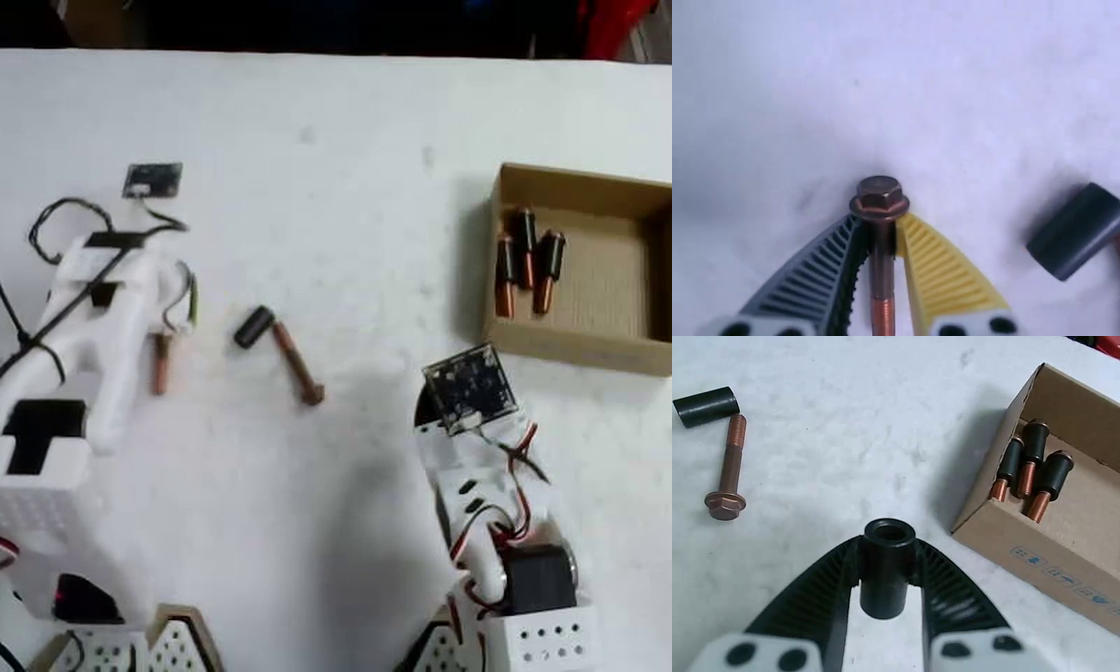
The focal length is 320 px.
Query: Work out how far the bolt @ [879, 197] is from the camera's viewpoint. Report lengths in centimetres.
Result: Close to 10.4 centimetres.
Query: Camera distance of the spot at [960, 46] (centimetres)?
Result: Its depth is about 9.4 centimetres.
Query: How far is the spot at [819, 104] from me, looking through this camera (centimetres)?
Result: That's 10.0 centimetres.
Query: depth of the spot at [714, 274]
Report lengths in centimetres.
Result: Maybe 12.4 centimetres.
